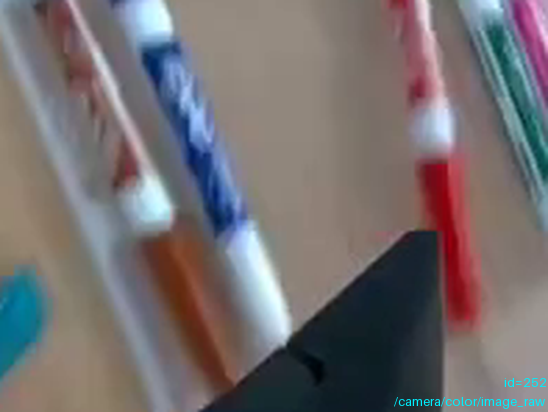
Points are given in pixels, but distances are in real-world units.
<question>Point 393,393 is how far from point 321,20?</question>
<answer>The distance is about 17.4 centimeters.</answer>
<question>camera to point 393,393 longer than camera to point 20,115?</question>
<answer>no</answer>
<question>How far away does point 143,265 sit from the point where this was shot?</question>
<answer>22.9 centimeters or so.</answer>
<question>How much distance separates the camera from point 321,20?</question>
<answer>Depth: 23.2 centimeters.</answer>
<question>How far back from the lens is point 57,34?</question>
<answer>Maybe 22.0 centimeters.</answer>
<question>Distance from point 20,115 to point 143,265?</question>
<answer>Somewhere around 4.5 centimeters.</answer>
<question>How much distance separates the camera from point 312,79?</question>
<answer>It's roughly 23.2 centimeters from the lens.</answer>
